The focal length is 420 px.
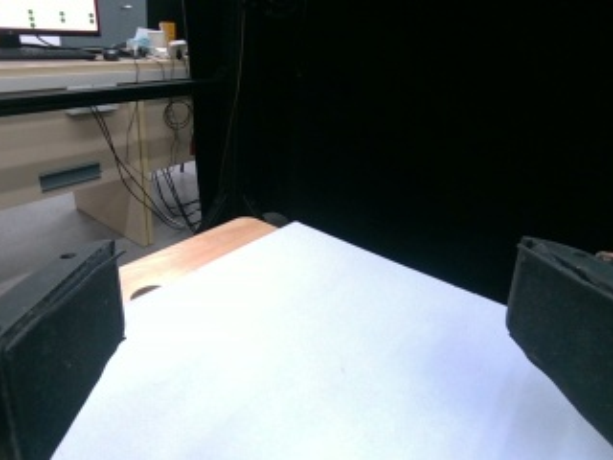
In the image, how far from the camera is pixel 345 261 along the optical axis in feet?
1.823

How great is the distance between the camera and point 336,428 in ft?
1.071

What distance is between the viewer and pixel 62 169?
4.364ft

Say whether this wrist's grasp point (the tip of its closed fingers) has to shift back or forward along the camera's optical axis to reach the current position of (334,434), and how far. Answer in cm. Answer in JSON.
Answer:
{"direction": "forward", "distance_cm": 20.8}

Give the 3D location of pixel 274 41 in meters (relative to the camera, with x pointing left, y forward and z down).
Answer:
(0.108, 1.384, -0.633)

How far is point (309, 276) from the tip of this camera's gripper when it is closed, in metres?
0.402

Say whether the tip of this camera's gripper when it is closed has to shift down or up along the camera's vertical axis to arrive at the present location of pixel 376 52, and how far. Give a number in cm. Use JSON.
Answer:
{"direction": "up", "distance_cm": 52.0}

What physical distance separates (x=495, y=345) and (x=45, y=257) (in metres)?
1.642

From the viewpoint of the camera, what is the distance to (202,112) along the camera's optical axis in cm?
140.8

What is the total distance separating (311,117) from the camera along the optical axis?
1.456 m

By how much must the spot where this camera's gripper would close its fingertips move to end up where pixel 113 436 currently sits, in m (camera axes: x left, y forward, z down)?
(0.142, 0.181, 0.145)

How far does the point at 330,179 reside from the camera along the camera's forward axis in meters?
1.466

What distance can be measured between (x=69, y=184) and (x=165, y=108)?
1.516ft

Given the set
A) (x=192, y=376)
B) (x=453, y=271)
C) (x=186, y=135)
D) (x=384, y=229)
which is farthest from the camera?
(x=186, y=135)

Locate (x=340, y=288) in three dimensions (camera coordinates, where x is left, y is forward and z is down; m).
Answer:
(-0.038, 0.497, 0.069)

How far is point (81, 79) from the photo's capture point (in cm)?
126.1

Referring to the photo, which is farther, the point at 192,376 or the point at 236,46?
the point at 236,46

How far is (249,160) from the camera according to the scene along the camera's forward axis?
4.991 feet

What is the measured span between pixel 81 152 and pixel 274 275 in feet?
3.824

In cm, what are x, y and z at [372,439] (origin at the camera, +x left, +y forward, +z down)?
(-5.0, 32.0, 16.0)

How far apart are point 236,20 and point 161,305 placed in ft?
3.681

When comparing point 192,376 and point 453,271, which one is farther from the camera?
point 453,271

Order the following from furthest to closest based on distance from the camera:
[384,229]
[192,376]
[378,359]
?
[384,229], [378,359], [192,376]

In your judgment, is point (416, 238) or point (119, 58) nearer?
point (416, 238)

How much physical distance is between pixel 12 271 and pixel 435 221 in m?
1.482

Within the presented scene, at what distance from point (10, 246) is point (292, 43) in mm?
1364

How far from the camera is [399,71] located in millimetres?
1182
